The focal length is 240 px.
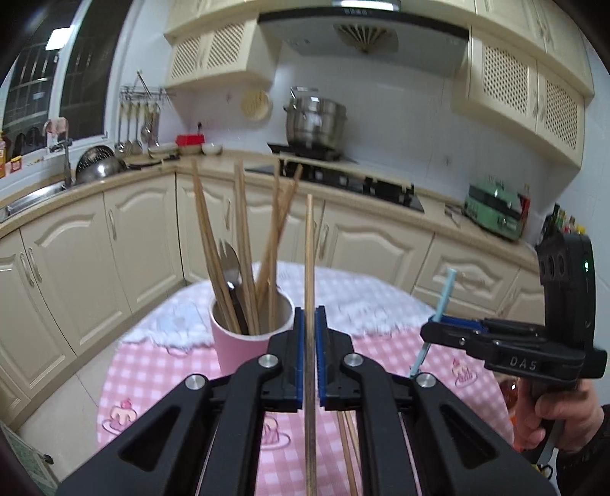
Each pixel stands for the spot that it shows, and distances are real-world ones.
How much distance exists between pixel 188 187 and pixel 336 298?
39.21 inches

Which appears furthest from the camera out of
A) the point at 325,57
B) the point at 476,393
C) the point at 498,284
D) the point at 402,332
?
the point at 325,57

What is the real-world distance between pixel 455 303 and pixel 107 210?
1487 mm

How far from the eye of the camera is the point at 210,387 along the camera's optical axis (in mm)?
67

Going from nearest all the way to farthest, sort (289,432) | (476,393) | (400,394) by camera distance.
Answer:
(400,394) → (289,432) → (476,393)

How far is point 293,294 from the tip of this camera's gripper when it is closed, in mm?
275

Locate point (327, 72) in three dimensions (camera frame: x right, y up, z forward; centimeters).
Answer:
(11.8, 108.1, 107.3)

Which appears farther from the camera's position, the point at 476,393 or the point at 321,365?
the point at 476,393

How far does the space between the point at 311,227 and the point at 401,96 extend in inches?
51.54

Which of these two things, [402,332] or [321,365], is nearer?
[321,365]

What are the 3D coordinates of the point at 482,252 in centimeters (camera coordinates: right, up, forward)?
(63.0, 1.0, 67.3)

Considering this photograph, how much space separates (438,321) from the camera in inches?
6.60

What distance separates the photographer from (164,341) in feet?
0.848

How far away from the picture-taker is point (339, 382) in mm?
71

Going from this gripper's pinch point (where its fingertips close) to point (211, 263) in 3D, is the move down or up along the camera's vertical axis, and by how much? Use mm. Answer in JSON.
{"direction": "up", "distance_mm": 28}

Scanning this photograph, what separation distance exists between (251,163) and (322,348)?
4.110ft

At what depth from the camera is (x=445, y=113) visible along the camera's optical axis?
0.944m

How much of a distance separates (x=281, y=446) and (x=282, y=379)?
18.3cm

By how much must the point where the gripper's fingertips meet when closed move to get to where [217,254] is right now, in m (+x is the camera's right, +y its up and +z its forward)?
(-0.084, 0.035, 0.080)

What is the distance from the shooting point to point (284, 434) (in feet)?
0.625

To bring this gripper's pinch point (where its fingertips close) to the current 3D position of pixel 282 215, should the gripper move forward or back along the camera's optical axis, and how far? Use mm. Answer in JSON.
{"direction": "forward", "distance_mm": 108}

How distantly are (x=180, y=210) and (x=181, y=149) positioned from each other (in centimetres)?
60.0

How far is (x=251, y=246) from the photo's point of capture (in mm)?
1032

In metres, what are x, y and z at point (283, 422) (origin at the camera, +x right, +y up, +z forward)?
(-0.025, -0.178, 0.203)

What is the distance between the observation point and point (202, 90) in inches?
53.72

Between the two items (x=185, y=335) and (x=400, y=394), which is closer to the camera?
(x=400, y=394)

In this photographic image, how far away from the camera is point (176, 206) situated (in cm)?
112.0
